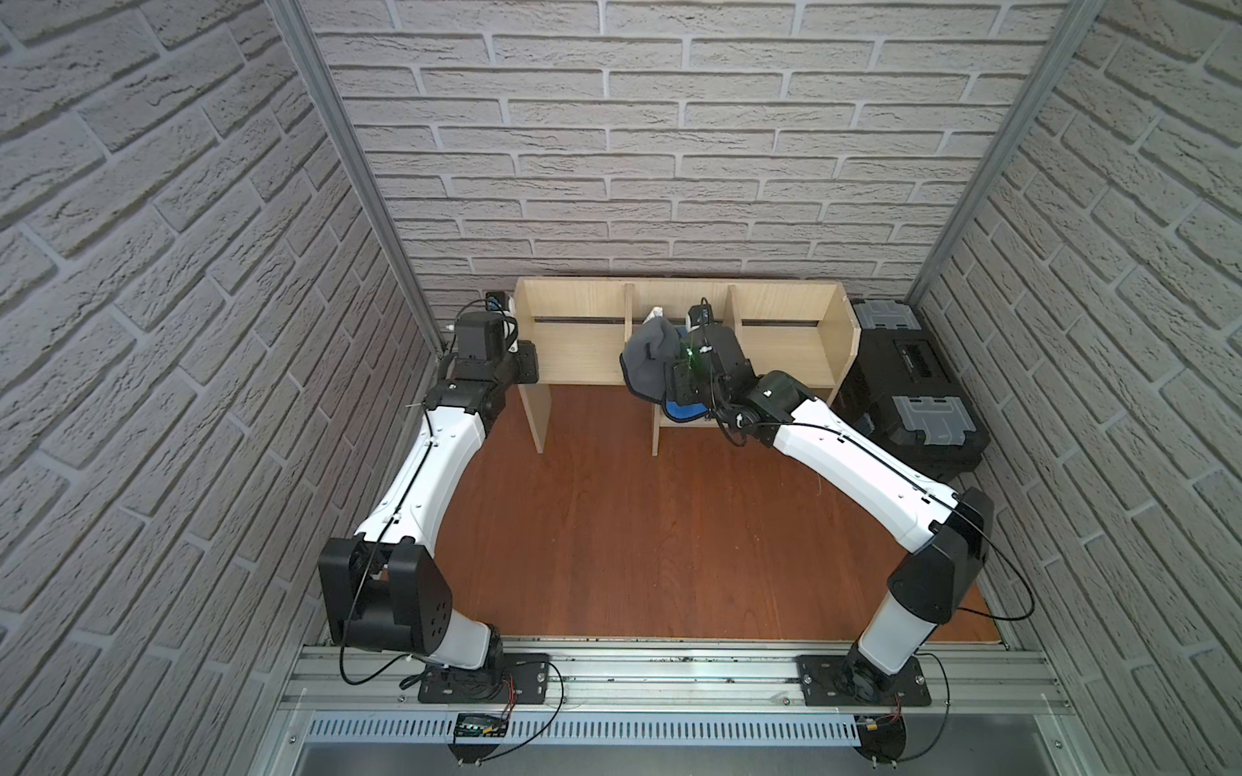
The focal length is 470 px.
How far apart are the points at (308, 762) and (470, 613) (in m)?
0.287
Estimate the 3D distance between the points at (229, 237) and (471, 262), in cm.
49.2
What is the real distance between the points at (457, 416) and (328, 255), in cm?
51.4
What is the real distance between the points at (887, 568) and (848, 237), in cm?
68.5
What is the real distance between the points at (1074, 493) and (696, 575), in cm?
61.0
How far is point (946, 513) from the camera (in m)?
0.452
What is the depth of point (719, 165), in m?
0.903
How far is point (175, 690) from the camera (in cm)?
56.4
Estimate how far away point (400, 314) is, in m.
1.087
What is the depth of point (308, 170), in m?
0.772
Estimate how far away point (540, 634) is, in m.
0.807
